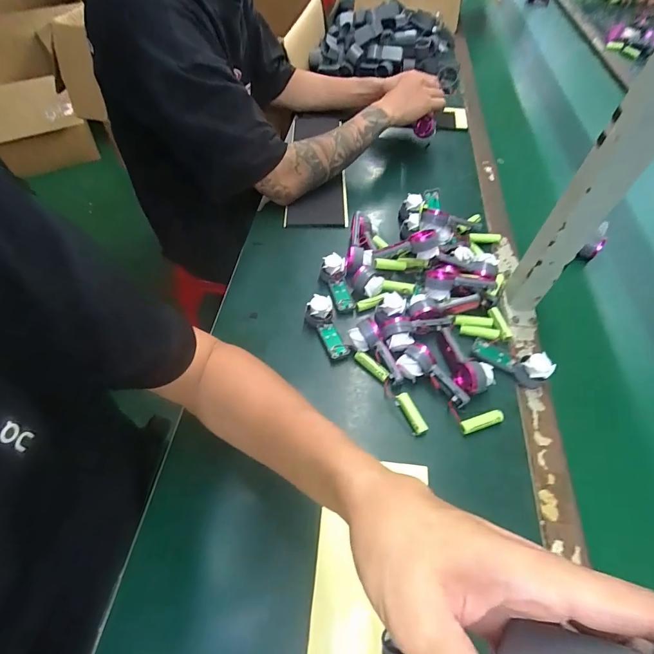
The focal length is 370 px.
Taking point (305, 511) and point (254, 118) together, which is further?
point (254, 118)

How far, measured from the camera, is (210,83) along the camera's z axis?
517 mm

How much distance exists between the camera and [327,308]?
488mm

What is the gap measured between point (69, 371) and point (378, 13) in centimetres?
119.9

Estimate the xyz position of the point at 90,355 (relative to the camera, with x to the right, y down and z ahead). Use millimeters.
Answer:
(-157, 19, 247)

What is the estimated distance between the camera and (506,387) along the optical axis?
1.503 feet

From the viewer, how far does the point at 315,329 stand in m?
0.500

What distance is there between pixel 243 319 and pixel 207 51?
0.376m

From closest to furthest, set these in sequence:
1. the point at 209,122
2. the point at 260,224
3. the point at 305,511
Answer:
1. the point at 305,511
2. the point at 209,122
3. the point at 260,224

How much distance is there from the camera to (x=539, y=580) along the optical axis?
153 mm

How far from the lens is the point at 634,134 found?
339 mm

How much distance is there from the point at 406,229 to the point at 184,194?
0.453 m

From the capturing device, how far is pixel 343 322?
533 millimetres

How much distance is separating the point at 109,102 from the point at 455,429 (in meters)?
0.736

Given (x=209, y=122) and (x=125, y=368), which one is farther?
(x=209, y=122)

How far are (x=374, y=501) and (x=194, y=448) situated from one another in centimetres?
24.3

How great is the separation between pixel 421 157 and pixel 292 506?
28.52 inches

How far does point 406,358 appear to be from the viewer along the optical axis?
0.450 m

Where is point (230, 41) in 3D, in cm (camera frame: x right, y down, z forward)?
(-16.8, -49.8, 64.8)

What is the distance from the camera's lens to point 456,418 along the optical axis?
1.403ft

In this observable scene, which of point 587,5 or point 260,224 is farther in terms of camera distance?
point 587,5

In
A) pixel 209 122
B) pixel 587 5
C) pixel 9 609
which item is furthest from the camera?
pixel 587 5

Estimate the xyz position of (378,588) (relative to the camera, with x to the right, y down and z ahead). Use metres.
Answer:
(0.024, 0.121, 0.171)
